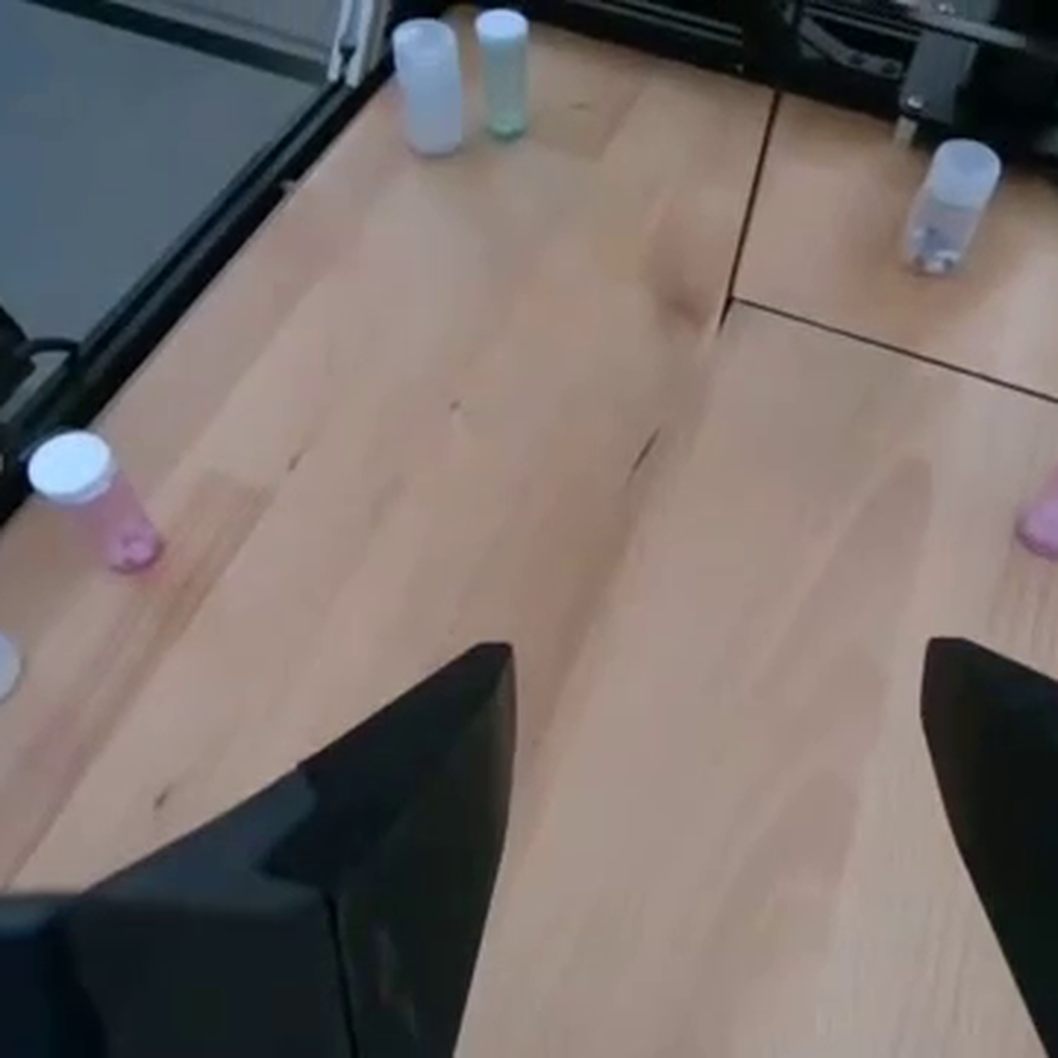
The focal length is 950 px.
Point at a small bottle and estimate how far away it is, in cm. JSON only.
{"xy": [965, 166], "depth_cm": 45.6}
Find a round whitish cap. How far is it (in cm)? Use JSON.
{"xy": [72, 465], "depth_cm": 33.0}
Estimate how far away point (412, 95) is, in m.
0.50
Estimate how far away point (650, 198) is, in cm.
51.9
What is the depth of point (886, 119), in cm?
57.4
